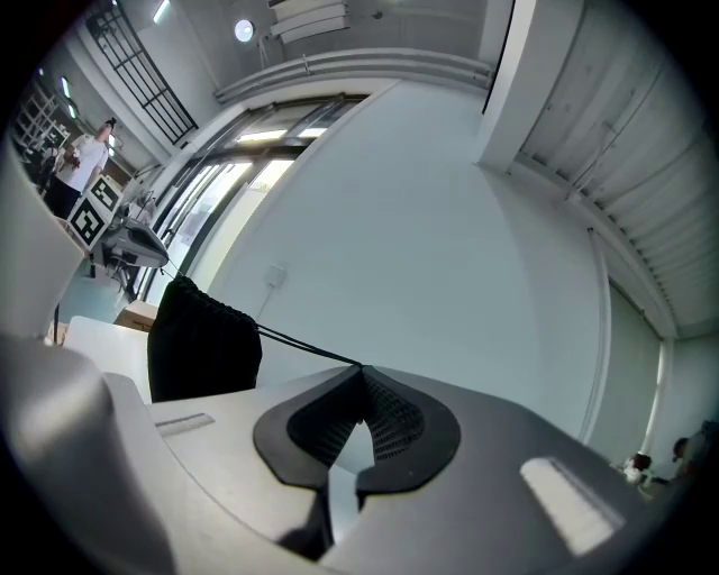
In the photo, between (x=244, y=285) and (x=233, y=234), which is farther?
(x=233, y=234)

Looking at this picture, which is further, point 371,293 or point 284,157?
point 284,157

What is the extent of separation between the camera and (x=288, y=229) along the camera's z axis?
2.749 feet

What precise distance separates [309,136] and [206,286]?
197.4 cm

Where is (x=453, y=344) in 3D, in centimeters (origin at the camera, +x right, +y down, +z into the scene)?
(36.6, 24.9, 59.1)

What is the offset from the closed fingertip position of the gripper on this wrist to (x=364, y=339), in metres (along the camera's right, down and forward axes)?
(0.026, 0.175, 0.526)

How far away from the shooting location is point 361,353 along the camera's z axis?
0.62m

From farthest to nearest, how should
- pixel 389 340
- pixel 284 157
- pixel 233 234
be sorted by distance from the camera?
1. pixel 284 157
2. pixel 233 234
3. pixel 389 340

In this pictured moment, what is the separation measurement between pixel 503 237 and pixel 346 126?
1456mm

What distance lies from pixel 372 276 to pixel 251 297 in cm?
59.0

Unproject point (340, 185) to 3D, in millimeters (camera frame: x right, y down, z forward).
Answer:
(-108, -546, 898)

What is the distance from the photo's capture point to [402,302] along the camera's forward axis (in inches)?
26.07

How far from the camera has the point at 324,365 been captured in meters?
0.61

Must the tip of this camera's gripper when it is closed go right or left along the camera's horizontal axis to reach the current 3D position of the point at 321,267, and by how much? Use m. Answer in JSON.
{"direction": "left", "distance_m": 0.163}

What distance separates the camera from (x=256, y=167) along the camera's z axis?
1.64 metres

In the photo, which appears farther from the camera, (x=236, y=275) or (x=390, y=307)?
(x=236, y=275)

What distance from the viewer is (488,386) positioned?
0.52 meters

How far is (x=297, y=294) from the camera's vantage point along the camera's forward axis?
720 millimetres

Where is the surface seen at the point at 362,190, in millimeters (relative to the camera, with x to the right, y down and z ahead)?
(14, -498, 869)

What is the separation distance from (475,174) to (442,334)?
39.45 inches

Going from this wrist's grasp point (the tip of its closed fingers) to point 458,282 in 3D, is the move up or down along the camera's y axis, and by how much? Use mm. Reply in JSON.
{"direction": "up", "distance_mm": 46}

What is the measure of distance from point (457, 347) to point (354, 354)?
406 mm

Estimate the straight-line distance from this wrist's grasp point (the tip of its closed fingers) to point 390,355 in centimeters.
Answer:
56.2

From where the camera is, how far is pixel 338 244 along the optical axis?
77.6cm

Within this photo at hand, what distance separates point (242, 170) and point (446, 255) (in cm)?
257.0

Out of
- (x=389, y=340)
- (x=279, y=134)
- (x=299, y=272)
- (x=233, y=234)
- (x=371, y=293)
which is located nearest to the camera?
(x=389, y=340)

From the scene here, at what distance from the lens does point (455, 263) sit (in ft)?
2.26
